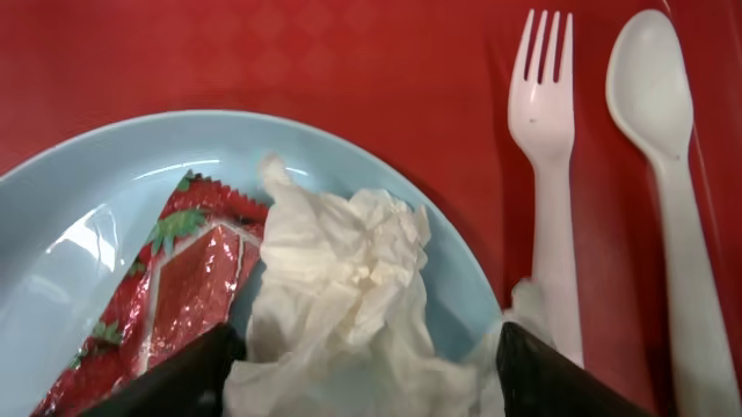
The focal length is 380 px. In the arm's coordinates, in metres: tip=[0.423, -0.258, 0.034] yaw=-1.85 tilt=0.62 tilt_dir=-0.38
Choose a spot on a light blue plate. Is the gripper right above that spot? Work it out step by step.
Light blue plate: pixel (70, 232)
Where the gripper would land: (367, 340)
Error right in the picture ≈ -0.099 m
Error up in the picture ≈ 0.030 m
Picture right, in the arm's axes = (cos(yaw), sin(yaw)) = (cos(-1.85), sin(-1.85)) = (-0.276, -0.961)
Picture up, in the arm's axes = (-sin(yaw), cos(yaw)) = (0.961, -0.276)
Move = error right * picture right + error up * picture up = -0.099 * (-0.276, -0.961) + 0.030 * (0.961, -0.276) = (0.056, 0.087) m
Goal = tip + move = (0.423, -0.258) + (0.056, 0.087) = (0.479, -0.171) m
Distance to move = sqrt(0.056^2 + 0.087^2) = 0.103 m
Lined up (within 0.02 m)? 0.103 >= 0.02, so no
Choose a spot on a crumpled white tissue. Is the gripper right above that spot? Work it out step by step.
Crumpled white tissue: pixel (336, 291)
Where the gripper would land: (367, 340)
Error right in the picture ≈ -0.009 m
Error up in the picture ≈ 0.013 m
Picture right, in the arm's axes = (cos(yaw), sin(yaw)) = (cos(-1.85), sin(-1.85)) = (-0.276, -0.961)
Picture up, in the arm's axes = (-sin(yaw), cos(yaw)) = (0.961, -0.276)
Move = error right * picture right + error up * picture up = -0.009 * (-0.276, -0.961) + 0.013 * (0.961, -0.276) = (0.015, 0.005) m
Goal = tip + move = (0.423, -0.258) + (0.015, 0.005) = (0.438, -0.253) m
Distance to move = sqrt(0.015^2 + 0.005^2) = 0.016 m
Lined up (within 0.02 m)? 0.016 < 0.02, so yes
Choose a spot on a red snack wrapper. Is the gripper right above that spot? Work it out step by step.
Red snack wrapper: pixel (174, 278)
Where the gripper would land: (367, 340)
Error right in the picture ≈ -0.059 m
Error up in the picture ≈ 0.015 m
Picture right, in the arm's axes = (cos(yaw), sin(yaw)) = (cos(-1.85), sin(-1.85)) = (-0.276, -0.961)
Picture up, in the arm's axes = (-sin(yaw), cos(yaw)) = (0.961, -0.276)
Move = error right * picture right + error up * picture up = -0.059 * (-0.276, -0.961) + 0.015 * (0.961, -0.276) = (0.031, 0.053) m
Goal = tip + move = (0.423, -0.258) + (0.031, 0.053) = (0.454, -0.205) m
Distance to move = sqrt(0.031^2 + 0.053^2) = 0.061 m
Lined up (within 0.02 m)? 0.061 >= 0.02, so no
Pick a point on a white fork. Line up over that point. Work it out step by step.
White fork: pixel (543, 152)
Where the gripper would land: (367, 340)
Error right in the picture ≈ 0.066 m
Error up in the picture ≈ 0.063 m
Picture right, in the arm's axes = (cos(yaw), sin(yaw)) = (cos(-1.85), sin(-1.85)) = (-0.276, -0.961)
Picture up, in the arm's axes = (-sin(yaw), cos(yaw)) = (0.961, -0.276)
Move = error right * picture right + error up * picture up = 0.066 * (-0.276, -0.961) + 0.063 * (0.961, -0.276) = (0.042, -0.081) m
Goal = tip + move = (0.423, -0.258) + (0.042, -0.081) = (0.465, -0.339) m
Distance to move = sqrt(0.042^2 + (-0.081)^2) = 0.091 m
Lined up already (within 0.02 m)? 0.091 >= 0.02, so no
